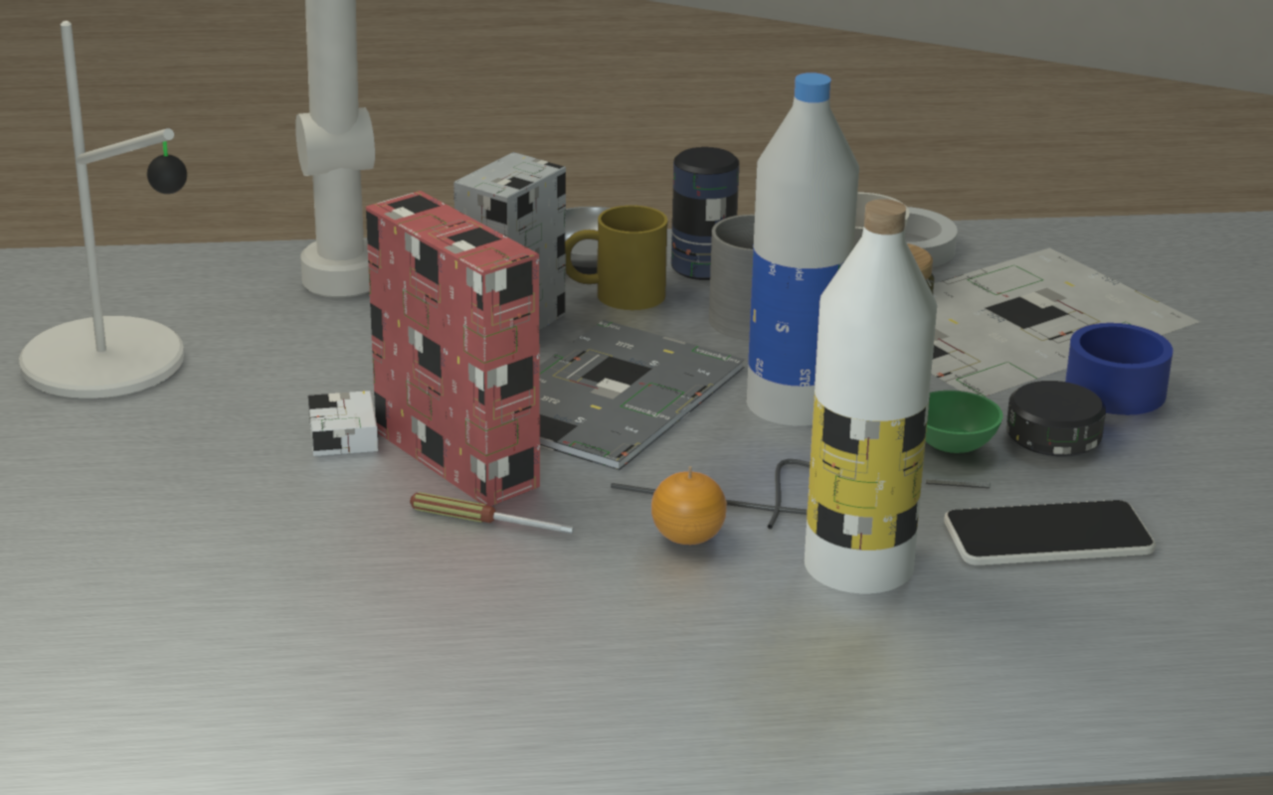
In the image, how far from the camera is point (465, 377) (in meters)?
1.81

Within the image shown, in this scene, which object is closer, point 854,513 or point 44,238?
point 854,513

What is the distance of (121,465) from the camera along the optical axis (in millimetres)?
1904

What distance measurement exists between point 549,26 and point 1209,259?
328.4cm

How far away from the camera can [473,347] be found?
5.877ft

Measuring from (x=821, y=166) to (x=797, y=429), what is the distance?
0.810ft

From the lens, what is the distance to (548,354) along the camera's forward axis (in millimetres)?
2102

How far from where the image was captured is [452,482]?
6.178 feet

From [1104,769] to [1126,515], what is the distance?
1.119ft

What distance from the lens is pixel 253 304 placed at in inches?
86.07

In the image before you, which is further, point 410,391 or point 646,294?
point 646,294

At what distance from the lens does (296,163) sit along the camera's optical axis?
460.8 cm

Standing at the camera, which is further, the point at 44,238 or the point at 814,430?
the point at 44,238

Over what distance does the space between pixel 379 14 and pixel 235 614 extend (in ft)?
12.91

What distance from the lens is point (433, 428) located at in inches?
74.05

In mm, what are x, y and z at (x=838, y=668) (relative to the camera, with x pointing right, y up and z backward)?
(151, -202, -1656)

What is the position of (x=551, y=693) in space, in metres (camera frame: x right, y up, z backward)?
(-0.062, -0.216, -1.622)
